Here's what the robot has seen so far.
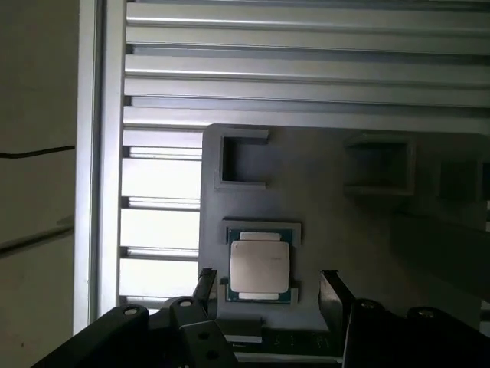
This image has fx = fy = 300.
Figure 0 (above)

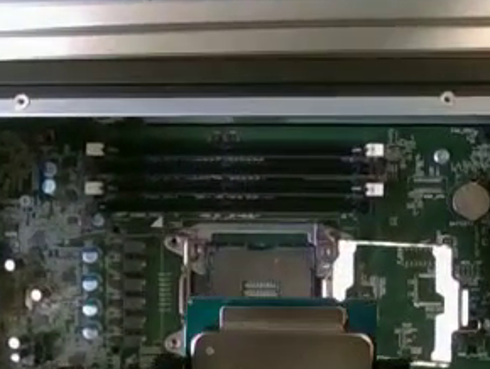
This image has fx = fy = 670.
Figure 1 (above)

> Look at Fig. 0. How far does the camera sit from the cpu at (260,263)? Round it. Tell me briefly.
0.22 m.
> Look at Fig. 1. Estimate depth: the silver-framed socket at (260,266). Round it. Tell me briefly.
About 0.36 m from the camera.
